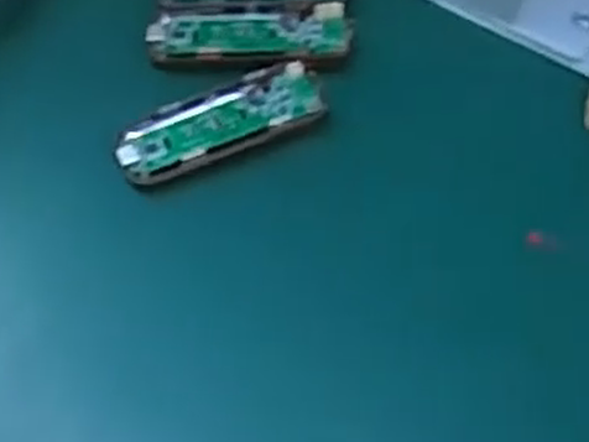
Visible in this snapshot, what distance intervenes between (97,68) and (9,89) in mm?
39

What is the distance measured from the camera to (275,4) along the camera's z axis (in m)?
0.399

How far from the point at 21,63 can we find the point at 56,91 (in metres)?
0.019

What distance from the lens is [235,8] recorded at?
399 mm

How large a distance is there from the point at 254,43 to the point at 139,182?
0.078m

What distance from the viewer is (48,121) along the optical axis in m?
0.418

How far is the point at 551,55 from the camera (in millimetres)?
398

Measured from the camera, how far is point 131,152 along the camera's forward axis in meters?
0.361

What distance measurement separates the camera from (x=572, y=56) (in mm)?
397

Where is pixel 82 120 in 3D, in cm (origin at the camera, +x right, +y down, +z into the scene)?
(-9.4, -4.5, 42.0)

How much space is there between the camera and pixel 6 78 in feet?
1.329

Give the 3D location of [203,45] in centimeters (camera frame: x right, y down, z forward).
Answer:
(-3.8, -7.2, 39.1)

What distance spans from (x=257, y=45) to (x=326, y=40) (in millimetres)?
28

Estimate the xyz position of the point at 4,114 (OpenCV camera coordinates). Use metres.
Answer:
(-0.127, -0.047, 0.412)

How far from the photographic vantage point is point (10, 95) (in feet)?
1.342

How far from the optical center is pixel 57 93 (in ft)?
1.358
